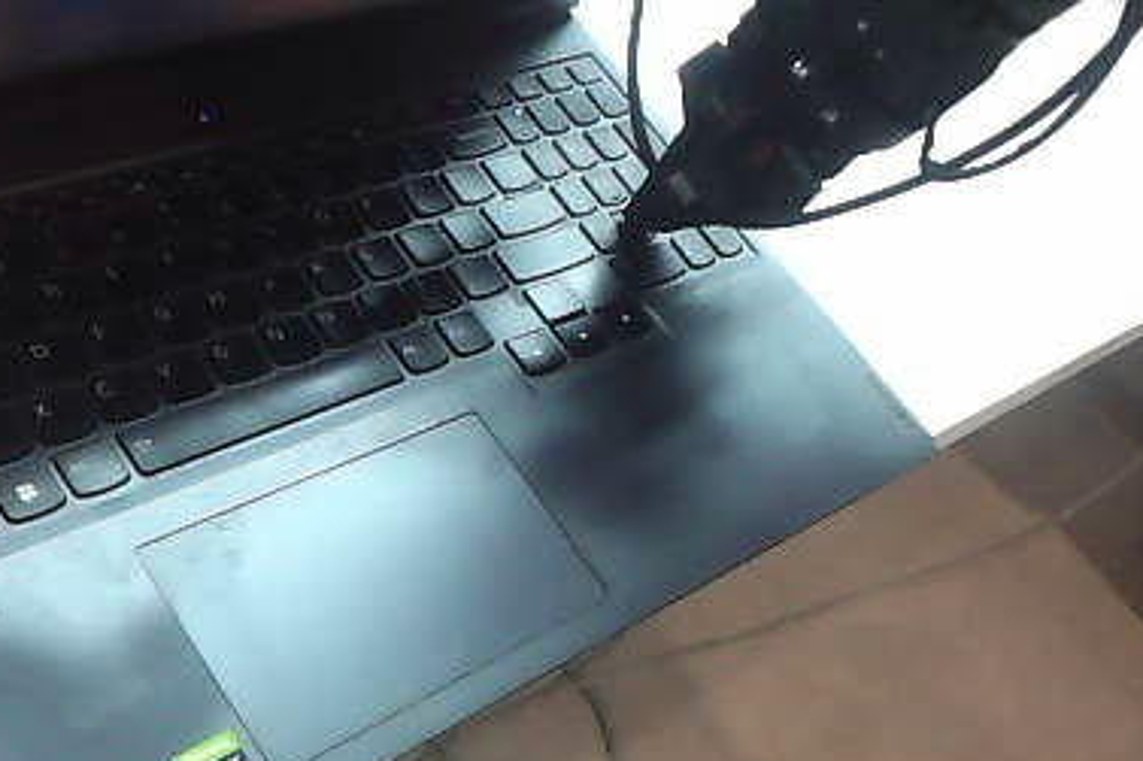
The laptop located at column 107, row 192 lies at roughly 43.7 centimetres from the camera.
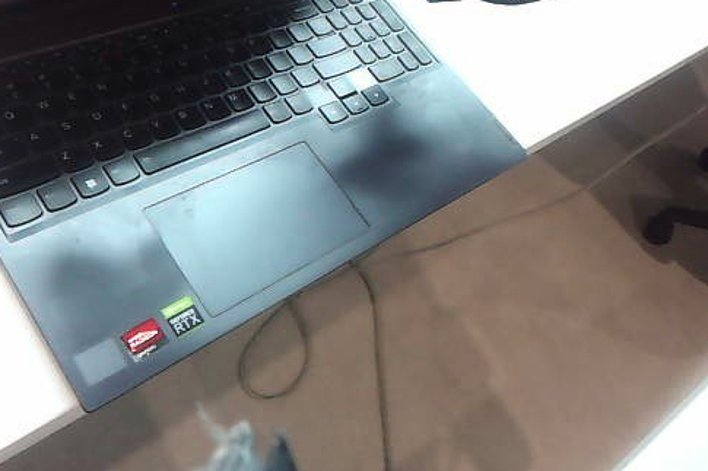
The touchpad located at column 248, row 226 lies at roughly 39.5 centimetres from the camera.
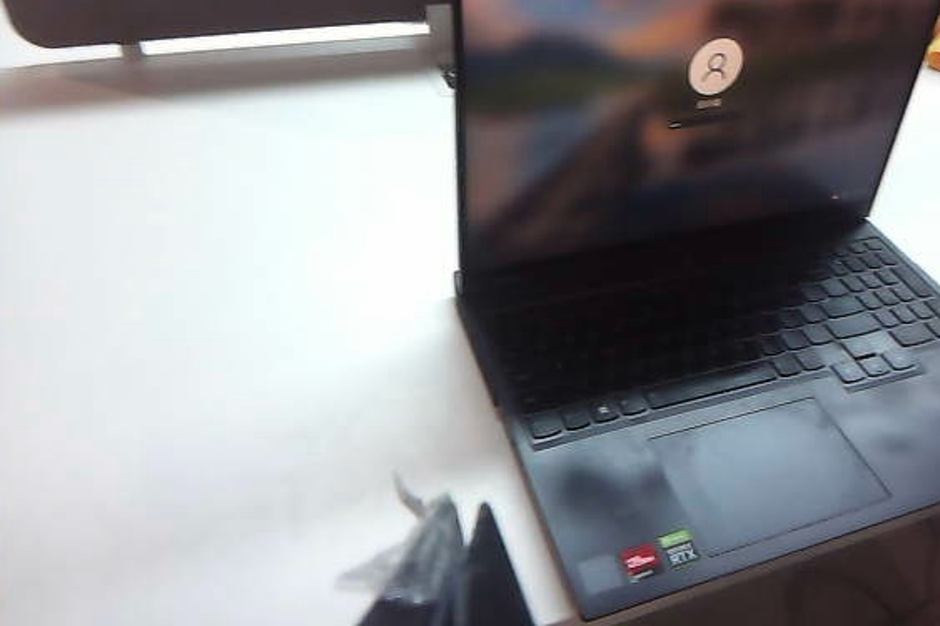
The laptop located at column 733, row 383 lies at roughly 49.6 centimetres from the camera.
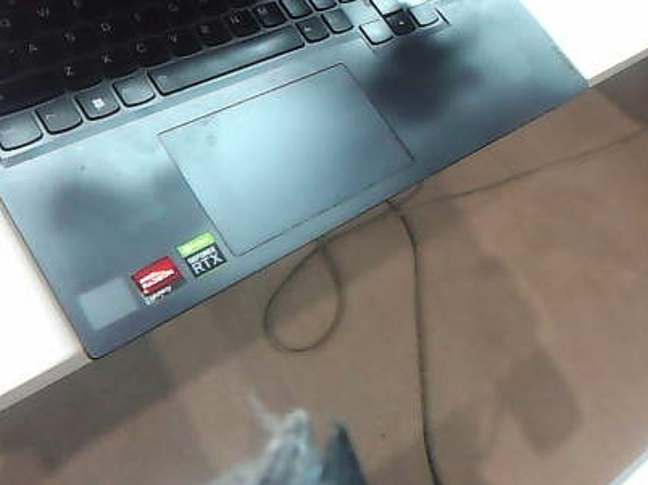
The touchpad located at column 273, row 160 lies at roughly 38.6 centimetres from the camera.
